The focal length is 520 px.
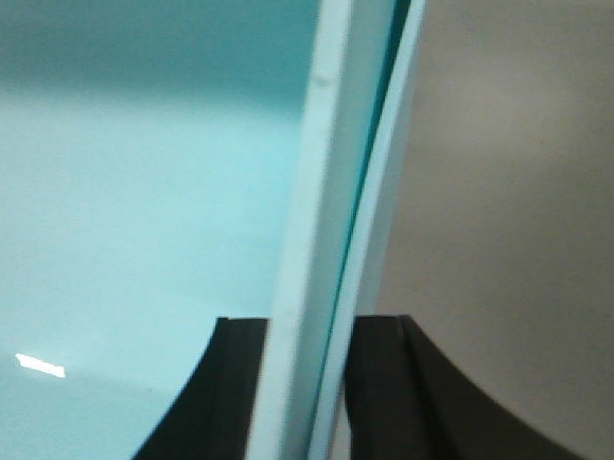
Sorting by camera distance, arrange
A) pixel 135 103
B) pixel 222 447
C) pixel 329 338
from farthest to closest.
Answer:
1. pixel 135 103
2. pixel 329 338
3. pixel 222 447

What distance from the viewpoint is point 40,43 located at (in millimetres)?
211

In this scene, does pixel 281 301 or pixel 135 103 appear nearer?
pixel 281 301

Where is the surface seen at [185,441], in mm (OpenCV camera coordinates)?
(-17, 30, 76)

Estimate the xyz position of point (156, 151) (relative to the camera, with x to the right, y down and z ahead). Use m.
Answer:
(-0.060, -0.031, 0.208)

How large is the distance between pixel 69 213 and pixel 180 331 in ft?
0.216

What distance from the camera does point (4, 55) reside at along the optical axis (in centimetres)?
21.4

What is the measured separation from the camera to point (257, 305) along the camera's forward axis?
21.7cm

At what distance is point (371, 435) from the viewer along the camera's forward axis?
81mm

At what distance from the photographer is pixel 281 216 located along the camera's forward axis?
21.7 centimetres

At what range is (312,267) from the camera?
8.3cm

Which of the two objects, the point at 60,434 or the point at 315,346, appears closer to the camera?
the point at 315,346

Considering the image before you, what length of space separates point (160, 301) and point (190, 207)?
39mm

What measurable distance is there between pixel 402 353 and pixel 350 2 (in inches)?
2.42

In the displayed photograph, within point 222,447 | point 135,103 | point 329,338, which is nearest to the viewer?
point 222,447

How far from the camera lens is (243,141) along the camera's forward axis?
8.11 inches

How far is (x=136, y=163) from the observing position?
20.9 centimetres

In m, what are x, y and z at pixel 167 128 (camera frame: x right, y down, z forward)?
(-0.055, -0.040, 0.207)

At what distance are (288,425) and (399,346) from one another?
0.029 m

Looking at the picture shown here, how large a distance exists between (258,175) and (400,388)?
133 millimetres

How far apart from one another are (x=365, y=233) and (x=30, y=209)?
0.531ft

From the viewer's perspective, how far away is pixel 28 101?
8.39 inches

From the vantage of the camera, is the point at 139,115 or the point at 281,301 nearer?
the point at 281,301
